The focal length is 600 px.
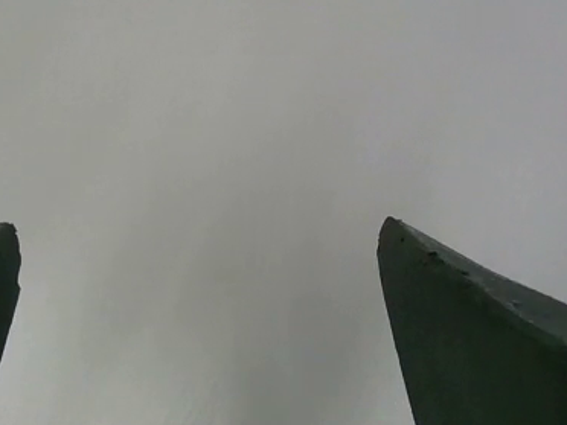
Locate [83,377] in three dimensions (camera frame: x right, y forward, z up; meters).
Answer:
(-0.103, 0.304, -0.084)

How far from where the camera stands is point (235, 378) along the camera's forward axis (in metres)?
0.300

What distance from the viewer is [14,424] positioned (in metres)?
0.298

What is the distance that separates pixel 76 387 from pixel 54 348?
0.025 metres

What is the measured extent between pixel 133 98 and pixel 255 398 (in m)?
0.188

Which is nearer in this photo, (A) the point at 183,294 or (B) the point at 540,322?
(B) the point at 540,322

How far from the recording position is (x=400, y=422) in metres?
0.289

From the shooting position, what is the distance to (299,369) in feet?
0.982

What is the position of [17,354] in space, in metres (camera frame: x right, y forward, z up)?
(-0.141, 0.309, -0.075)

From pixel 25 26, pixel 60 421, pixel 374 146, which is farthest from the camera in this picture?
pixel 25 26

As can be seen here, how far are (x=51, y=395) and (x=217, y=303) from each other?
0.317 ft

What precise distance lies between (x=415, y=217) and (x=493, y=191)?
0.042 meters

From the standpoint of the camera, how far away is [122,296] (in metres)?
0.317

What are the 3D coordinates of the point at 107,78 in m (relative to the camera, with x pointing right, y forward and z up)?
(-0.111, 0.364, 0.085)

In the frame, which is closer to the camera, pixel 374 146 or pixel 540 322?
pixel 540 322

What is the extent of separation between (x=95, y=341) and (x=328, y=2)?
0.245m

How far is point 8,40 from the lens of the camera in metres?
0.380

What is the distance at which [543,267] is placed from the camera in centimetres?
30.9

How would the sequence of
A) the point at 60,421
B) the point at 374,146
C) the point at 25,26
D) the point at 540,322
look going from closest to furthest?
1. the point at 540,322
2. the point at 60,421
3. the point at 374,146
4. the point at 25,26

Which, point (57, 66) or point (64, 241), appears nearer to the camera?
point (64, 241)

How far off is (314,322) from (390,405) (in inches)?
2.01

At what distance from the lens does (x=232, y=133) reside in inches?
13.56

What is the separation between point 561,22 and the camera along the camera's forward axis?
13.98 inches
